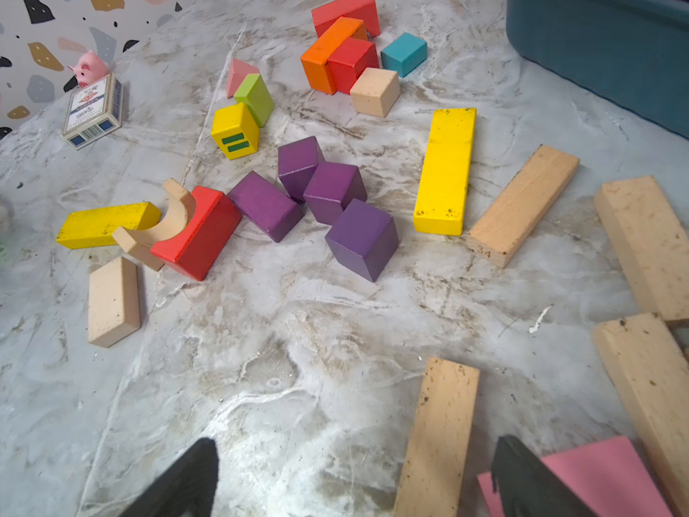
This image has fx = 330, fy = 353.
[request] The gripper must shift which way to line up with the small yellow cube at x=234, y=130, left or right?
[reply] left
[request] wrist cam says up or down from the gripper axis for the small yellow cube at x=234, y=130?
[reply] up
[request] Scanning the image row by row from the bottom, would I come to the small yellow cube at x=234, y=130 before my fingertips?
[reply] nope
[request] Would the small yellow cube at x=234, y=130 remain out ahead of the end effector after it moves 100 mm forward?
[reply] yep
